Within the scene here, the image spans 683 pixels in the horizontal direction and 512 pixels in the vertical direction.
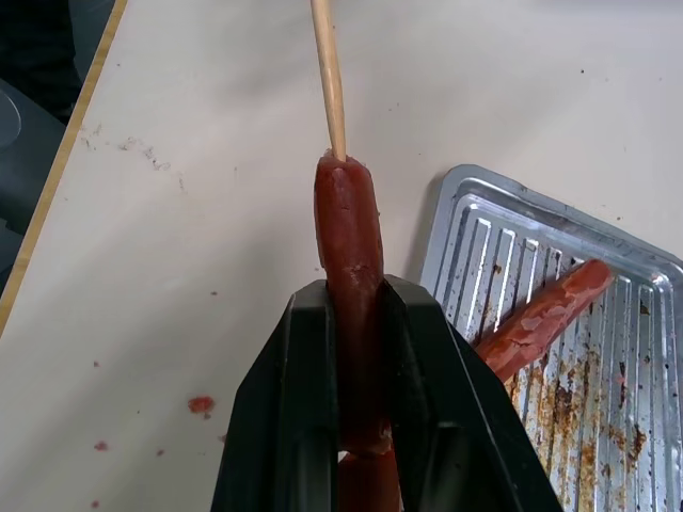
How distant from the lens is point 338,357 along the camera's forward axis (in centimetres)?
8.3

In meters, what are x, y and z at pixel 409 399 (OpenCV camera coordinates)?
(0.011, 0.023, 0.066)

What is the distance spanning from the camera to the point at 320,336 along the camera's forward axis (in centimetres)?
6.9

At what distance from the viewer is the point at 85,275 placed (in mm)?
174

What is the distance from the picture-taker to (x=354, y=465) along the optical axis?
8.3 centimetres

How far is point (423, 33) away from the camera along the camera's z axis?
257 mm

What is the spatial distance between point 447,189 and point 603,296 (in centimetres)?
9.1

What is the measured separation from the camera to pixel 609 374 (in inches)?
7.40

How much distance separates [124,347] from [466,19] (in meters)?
0.271

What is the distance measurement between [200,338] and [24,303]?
2.75 inches

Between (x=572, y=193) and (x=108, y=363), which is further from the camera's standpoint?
(x=572, y=193)

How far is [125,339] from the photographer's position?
0.550 ft

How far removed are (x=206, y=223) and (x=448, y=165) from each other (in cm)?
12.7

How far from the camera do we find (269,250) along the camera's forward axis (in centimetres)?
19.1

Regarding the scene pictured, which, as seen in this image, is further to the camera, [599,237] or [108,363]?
[599,237]

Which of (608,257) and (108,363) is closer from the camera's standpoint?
(108,363)

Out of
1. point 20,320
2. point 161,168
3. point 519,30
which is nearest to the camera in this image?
point 20,320

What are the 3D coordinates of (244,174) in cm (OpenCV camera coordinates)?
(-4.4, -3.9, 20.4)

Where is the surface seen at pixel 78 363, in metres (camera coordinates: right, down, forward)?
(-0.100, 0.042, 0.162)

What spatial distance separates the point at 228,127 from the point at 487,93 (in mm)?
151

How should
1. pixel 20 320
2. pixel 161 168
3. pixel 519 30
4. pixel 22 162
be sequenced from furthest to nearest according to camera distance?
pixel 22 162 > pixel 519 30 > pixel 161 168 > pixel 20 320

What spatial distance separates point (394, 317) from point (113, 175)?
168 mm

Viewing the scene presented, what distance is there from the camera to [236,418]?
61 mm
